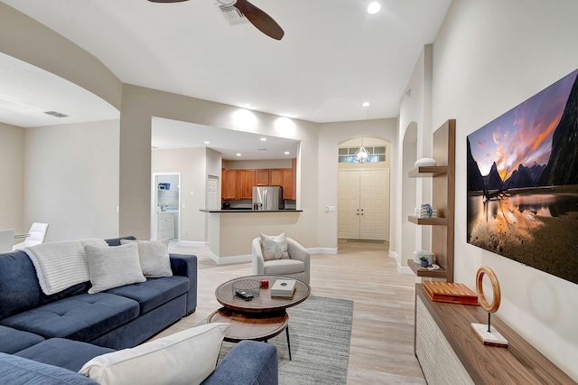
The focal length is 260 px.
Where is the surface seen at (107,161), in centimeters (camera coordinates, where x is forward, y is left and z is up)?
(442, 306, 53)

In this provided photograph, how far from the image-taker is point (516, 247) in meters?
1.28

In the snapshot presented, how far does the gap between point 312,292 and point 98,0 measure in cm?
393

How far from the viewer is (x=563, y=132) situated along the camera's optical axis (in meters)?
1.01

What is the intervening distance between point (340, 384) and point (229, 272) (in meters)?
3.06

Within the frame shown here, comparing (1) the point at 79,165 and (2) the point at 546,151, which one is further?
(1) the point at 79,165

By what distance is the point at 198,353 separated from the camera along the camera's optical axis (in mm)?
962

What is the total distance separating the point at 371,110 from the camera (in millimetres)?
5250

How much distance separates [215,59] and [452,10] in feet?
8.53

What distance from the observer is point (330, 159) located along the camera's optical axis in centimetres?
609

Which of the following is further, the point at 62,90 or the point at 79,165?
the point at 79,165

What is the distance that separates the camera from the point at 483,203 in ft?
5.31

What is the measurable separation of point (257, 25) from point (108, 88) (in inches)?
105

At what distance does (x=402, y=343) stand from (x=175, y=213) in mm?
7469

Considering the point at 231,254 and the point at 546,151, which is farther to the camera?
the point at 231,254

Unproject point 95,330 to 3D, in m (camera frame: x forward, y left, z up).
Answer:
(1.85, 1.37, -0.97)

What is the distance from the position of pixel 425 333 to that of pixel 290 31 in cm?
300

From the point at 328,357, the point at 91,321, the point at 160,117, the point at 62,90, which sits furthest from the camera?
the point at 160,117

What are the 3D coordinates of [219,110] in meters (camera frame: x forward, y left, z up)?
(4.87, 1.28, 1.52)

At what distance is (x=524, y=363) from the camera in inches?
42.7

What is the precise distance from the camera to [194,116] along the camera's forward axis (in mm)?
4613

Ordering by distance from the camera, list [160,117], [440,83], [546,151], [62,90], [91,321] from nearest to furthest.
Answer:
[546,151]
[91,321]
[440,83]
[62,90]
[160,117]

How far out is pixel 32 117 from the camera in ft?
14.1
